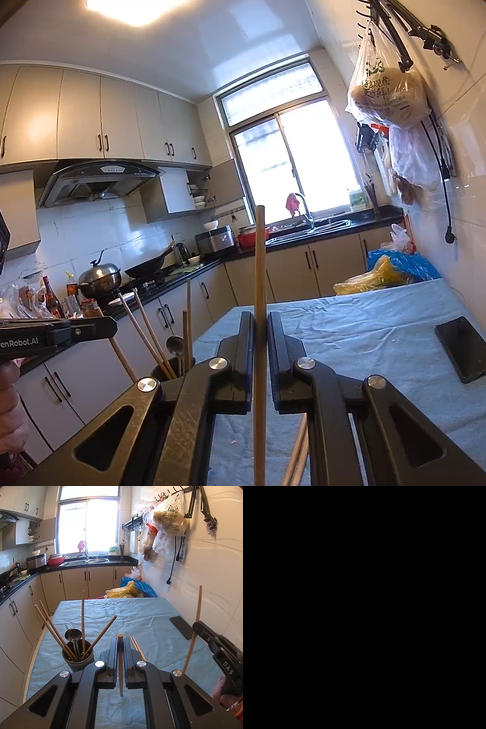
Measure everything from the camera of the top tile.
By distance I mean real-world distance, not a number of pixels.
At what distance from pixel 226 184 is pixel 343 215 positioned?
48.13 inches

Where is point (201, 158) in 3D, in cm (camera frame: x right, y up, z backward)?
(-43.6, 88.6, -225.9)

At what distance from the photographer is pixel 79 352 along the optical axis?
0.744 m

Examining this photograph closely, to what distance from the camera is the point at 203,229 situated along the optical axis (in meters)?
2.626

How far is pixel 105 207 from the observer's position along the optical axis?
158.6 centimetres

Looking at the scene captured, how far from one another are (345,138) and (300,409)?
2.204m

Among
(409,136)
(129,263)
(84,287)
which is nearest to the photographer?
(409,136)

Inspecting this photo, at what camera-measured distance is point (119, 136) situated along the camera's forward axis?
137.5 centimetres

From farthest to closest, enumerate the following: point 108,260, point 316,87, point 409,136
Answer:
point 316,87
point 108,260
point 409,136

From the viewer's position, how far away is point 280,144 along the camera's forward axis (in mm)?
2186

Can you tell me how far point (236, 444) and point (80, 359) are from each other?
3.009 ft

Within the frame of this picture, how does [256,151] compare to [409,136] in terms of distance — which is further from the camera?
[256,151]

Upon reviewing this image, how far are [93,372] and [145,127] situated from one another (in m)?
1.769

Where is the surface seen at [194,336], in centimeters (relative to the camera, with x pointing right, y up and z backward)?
(-33.6, -61.7, -142.1)

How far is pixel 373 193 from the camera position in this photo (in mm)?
1687

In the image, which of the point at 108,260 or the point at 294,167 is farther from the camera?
the point at 294,167

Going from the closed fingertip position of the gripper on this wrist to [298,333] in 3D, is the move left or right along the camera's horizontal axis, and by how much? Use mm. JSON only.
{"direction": "right", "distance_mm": 121}

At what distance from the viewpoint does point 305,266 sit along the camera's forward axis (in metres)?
1.615

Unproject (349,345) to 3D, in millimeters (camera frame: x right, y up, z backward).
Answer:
(210, -200, -384)

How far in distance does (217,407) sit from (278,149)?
240.9 centimetres

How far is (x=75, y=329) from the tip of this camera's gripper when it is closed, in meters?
0.137

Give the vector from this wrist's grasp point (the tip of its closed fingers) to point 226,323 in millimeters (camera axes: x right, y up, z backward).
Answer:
(-63, -204, -554)

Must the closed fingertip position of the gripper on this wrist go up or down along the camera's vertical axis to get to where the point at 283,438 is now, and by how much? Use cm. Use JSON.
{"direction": "down", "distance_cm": 21.6}

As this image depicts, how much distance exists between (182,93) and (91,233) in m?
1.736

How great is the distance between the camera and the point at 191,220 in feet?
8.242

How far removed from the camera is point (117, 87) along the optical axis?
136.0 centimetres

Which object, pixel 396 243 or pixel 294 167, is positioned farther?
pixel 294 167
